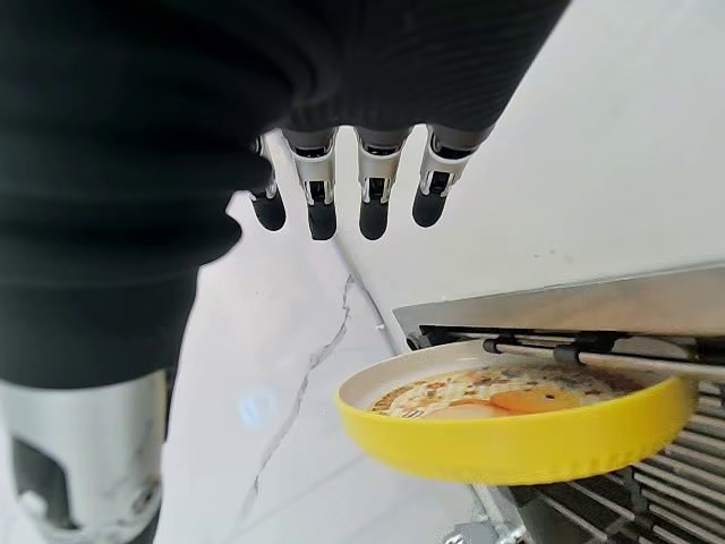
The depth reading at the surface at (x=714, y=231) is 11 centimetres.
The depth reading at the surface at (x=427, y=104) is 8 centimetres.
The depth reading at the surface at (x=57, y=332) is 5 centimetres.
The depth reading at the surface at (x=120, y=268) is 5 centimetres.
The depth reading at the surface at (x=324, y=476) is 52 centimetres.
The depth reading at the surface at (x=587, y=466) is 15 centimetres.
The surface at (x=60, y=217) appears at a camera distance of 4 centimetres.
